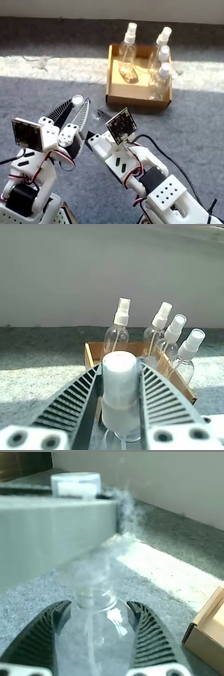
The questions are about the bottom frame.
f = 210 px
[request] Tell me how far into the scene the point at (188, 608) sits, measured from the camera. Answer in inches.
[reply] It's 11.1 inches away.
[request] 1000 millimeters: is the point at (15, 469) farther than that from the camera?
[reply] nope
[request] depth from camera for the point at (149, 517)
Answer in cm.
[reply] I'd say 46.1 centimeters.
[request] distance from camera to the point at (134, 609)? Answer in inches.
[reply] Somewhere near 4.5 inches.
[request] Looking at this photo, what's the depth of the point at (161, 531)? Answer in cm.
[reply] Around 41.8 centimeters.
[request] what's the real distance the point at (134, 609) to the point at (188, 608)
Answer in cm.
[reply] Somewhere around 19.2 centimeters.
